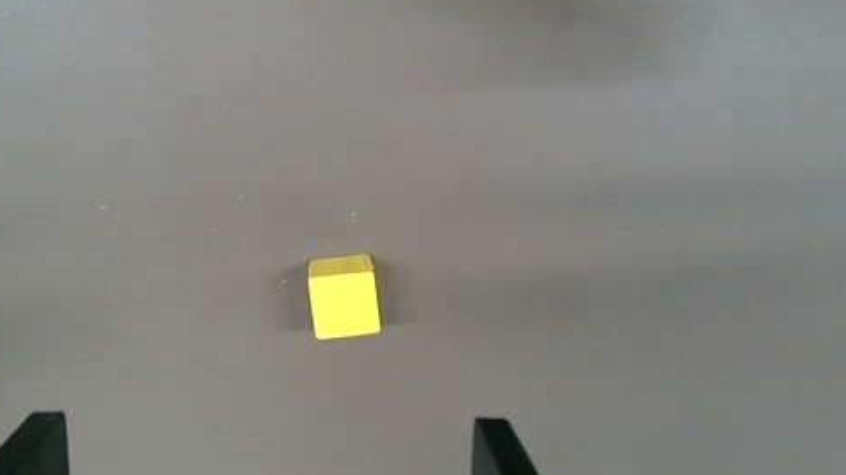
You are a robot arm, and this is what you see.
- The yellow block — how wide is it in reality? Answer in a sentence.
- The yellow block has a width of 4.8 cm.
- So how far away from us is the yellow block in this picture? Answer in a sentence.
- The distance from the camera to the yellow block comes out to 51.2 cm.
